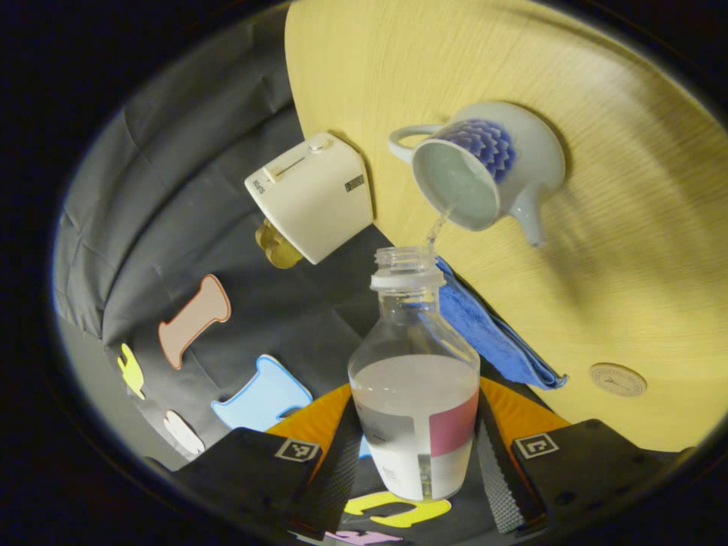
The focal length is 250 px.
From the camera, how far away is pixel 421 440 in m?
0.080

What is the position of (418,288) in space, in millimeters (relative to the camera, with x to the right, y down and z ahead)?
(22, 7, 96)

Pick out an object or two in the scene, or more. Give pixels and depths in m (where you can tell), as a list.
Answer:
- blue cloth (492, 334): 0.337 m
- coaster (616, 379)
- teapot (485, 171)
- water bottle (412, 356)
- toaster (311, 196): 0.308 m

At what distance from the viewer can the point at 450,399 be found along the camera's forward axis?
0.080m

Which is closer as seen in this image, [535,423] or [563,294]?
[535,423]

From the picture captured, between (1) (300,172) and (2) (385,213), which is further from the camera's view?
(2) (385,213)

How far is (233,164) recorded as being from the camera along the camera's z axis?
42.1 cm

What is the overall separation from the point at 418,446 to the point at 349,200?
357mm

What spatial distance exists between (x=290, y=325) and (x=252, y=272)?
15.0 centimetres

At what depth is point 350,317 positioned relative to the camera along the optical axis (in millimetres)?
501

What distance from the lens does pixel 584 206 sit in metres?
0.099

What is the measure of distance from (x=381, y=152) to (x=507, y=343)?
0.365 meters

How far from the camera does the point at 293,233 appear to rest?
1.109 feet

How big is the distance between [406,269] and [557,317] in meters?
0.220

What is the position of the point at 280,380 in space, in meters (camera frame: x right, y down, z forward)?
(-0.194, 0.262, 0.467)

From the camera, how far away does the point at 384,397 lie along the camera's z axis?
0.085m

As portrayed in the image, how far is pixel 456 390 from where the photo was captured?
0.268 feet
